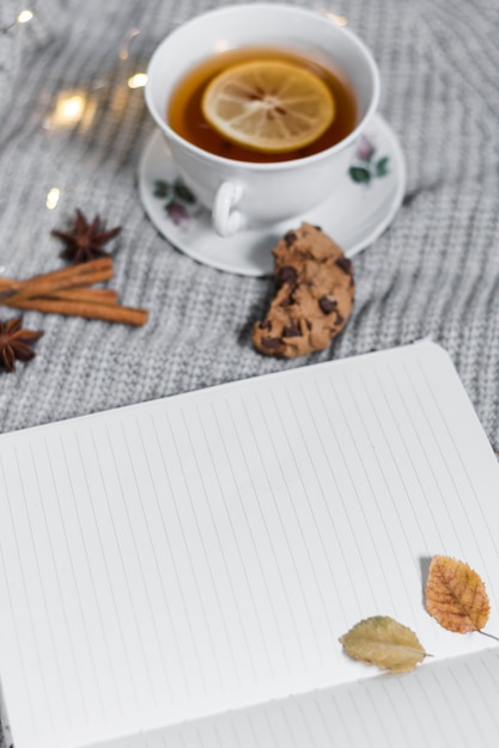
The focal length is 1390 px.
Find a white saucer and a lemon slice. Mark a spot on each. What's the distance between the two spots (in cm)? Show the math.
White saucer: at (256, 244), depth ≈ 69.3 cm
Lemon slice: at (268, 105), depth ≈ 68.3 cm
Gap across the image ≈ 6.8 cm
Depth gap = 69.3 - 68.3 = 1.0 cm
Straight-line distance = √(gap across the image² + depth gap²) = √(6.8² + 1.0²) = 6.9 cm
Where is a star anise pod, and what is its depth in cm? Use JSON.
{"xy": [85, 239], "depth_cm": 69.3}
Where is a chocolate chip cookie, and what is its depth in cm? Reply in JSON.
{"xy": [305, 295], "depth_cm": 65.5}
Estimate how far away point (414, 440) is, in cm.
62.1
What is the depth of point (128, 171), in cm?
72.8
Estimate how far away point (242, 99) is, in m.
0.69
